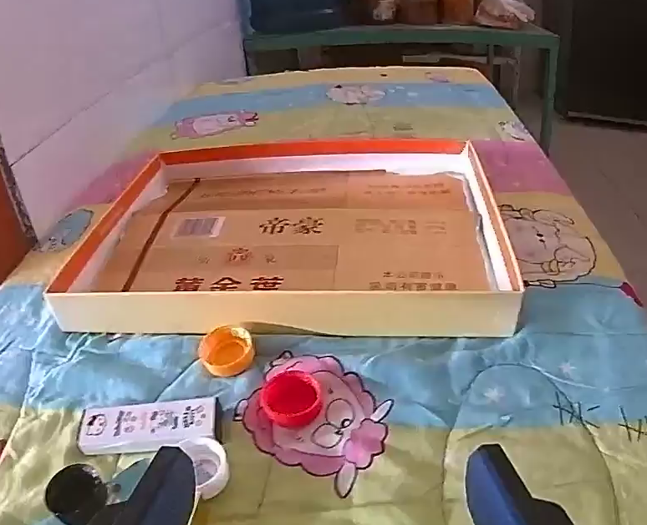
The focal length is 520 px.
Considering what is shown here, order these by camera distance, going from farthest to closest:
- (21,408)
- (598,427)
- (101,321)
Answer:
1. (101,321)
2. (21,408)
3. (598,427)

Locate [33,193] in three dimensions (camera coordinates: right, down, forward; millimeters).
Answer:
(-285, -75, 448)

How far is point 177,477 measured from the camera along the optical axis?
9.8 centimetres

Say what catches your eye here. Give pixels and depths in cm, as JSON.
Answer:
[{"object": "white patterned box", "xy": [150, 426], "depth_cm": 23.8}, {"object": "white cap", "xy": [211, 466], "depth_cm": 21.9}, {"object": "red cap", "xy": [292, 399], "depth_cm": 25.5}, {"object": "black cap", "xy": [77, 493], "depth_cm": 19.5}, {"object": "yellow-orange cap", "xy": [225, 351], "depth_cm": 28.7}, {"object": "shallow cardboard tray", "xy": [282, 314], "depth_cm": 29.0}]

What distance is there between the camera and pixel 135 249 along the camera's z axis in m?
0.385

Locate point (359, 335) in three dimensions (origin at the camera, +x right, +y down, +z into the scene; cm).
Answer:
(2.1, 4.2, 29.4)

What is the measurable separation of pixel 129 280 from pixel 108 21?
417 mm

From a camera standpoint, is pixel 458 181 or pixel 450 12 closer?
pixel 458 181

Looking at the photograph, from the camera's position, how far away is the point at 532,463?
0.213m

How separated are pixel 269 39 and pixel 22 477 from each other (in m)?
1.219

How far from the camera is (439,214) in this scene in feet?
1.293

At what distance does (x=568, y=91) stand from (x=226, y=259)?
2.181m

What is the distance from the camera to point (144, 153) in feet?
1.960

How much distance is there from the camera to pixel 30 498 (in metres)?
0.211

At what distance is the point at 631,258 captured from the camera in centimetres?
122.4

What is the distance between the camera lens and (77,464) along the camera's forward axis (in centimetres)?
20.8

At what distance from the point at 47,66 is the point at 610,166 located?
6.100 ft

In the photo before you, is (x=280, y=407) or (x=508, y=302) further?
(x=508, y=302)
